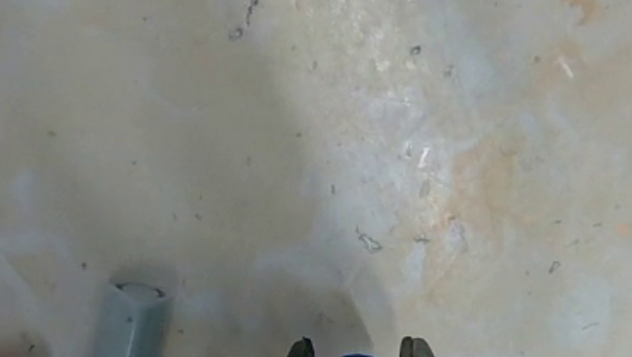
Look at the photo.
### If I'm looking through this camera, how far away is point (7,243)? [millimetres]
135 mm.

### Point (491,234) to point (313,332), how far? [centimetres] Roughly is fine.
5 cm.

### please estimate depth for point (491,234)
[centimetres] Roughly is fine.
16 cm.

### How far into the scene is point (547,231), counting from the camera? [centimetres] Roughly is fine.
17 cm.

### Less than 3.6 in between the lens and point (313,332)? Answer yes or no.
No.

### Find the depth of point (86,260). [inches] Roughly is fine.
5 in.

